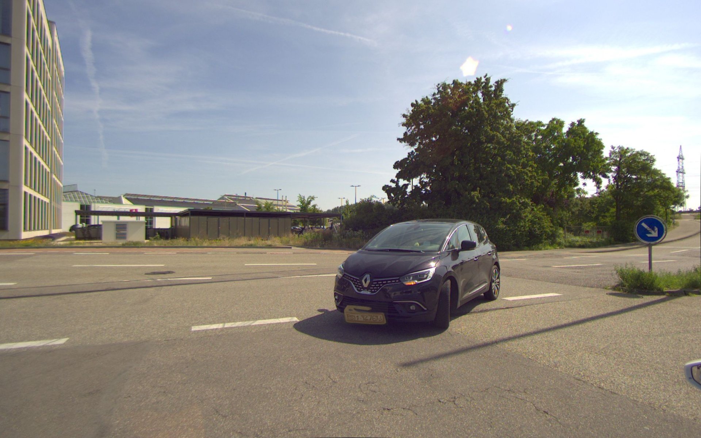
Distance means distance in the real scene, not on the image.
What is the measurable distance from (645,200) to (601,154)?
26.9 ft

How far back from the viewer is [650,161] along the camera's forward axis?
117 feet

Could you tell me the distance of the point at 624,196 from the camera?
123 ft

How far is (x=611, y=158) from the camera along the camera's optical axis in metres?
38.9

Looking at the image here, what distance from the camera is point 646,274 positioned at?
8354 millimetres

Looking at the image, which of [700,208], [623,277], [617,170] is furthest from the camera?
[700,208]

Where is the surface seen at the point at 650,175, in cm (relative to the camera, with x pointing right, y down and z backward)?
(2918, -433, -3532)

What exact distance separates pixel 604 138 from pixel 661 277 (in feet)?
127

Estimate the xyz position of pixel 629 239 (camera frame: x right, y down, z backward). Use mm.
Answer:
(23731, 1478, -30870)

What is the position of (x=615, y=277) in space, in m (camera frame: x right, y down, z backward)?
(5.96, 1.22, -8.16)

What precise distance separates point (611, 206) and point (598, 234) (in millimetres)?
8477

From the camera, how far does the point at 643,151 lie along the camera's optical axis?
3594 cm

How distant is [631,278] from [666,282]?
99cm

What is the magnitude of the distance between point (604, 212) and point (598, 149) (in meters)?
6.19

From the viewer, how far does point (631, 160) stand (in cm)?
3811

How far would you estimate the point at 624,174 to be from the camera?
122 ft

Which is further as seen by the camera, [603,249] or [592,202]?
[592,202]

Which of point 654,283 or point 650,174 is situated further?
point 650,174

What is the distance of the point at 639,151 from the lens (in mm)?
36576

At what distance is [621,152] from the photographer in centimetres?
3653

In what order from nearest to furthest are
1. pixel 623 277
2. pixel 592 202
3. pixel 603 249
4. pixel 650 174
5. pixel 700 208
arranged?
pixel 623 277
pixel 603 249
pixel 650 174
pixel 592 202
pixel 700 208

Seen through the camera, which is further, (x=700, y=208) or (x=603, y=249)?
(x=700, y=208)

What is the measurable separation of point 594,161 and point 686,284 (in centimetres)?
3457
